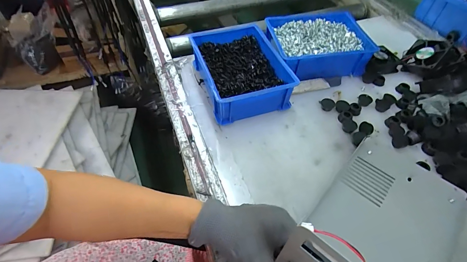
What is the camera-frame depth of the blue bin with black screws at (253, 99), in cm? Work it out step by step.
Edge pixels: (210, 100), (298, 78)
Physical size across the view: about 17.2 cm
Apparent size = sqrt((298 - 210)^2 + (100 - 78)^2) = 91 px
Focal length: about 260 px
Depth = focal length * physical size / apparent size = 260 * 17.2 / 91 = 49.1 cm
